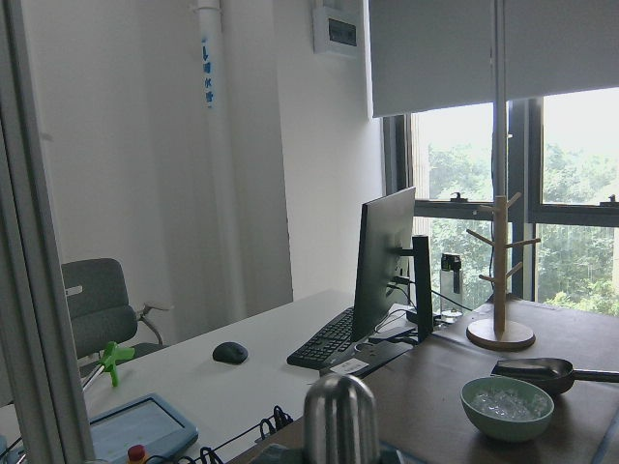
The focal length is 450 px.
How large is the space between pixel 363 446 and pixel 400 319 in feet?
4.065

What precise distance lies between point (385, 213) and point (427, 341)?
354 millimetres

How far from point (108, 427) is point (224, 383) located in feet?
0.859

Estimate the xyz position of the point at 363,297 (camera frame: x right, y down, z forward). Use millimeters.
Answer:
(127, 149, 1071)

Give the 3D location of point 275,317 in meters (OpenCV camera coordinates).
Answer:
(-0.105, 0.251, 1.359)

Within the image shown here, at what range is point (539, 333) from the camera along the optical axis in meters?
1.028

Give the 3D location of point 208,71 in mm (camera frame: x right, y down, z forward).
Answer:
(-536, -864, 2374)

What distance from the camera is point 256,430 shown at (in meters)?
0.860

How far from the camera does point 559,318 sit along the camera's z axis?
1.082 m

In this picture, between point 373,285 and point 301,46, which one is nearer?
point 373,285

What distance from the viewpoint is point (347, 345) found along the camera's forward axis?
3.844 feet

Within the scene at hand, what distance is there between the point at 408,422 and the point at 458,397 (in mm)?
114

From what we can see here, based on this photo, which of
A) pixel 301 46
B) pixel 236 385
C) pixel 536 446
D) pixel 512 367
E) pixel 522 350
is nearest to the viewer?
pixel 536 446

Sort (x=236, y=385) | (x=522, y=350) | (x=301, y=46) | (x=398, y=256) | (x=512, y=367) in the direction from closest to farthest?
(x=512, y=367) < (x=522, y=350) < (x=236, y=385) < (x=398, y=256) < (x=301, y=46)

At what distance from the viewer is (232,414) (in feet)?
3.041

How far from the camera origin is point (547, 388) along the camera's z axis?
0.797 m

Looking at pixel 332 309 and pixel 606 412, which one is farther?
pixel 332 309

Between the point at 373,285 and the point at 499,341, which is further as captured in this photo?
the point at 373,285

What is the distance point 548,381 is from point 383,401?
295 mm

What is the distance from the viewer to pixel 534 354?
945mm

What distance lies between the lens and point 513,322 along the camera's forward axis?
41.57 inches

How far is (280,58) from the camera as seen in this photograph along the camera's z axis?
7.077ft

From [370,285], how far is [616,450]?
22.67 inches
